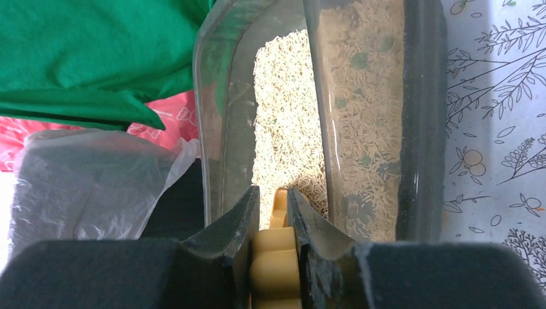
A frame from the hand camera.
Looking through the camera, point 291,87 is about 12.2 in away.
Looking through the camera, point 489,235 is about 6.2 in away.
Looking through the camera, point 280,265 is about 3.4 in away.
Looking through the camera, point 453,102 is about 7.0 in away.
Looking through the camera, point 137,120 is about 17.9 in away.
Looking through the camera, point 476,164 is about 6.5 in away.
